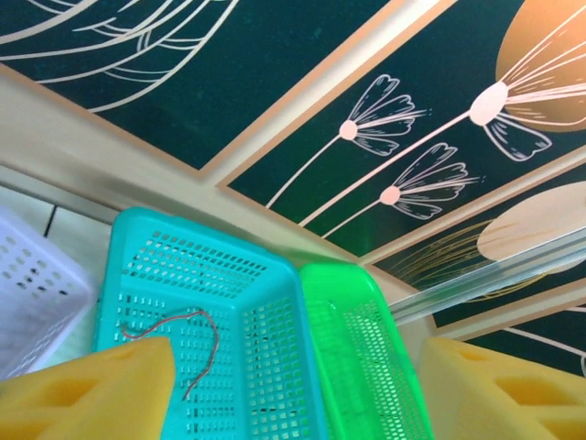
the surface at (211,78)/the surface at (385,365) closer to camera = surface at (211,78)
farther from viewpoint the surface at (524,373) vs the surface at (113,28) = surface at (113,28)
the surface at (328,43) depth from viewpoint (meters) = 0.332
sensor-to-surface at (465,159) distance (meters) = 0.479
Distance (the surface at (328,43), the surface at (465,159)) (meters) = 0.259
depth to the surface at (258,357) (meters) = 0.484
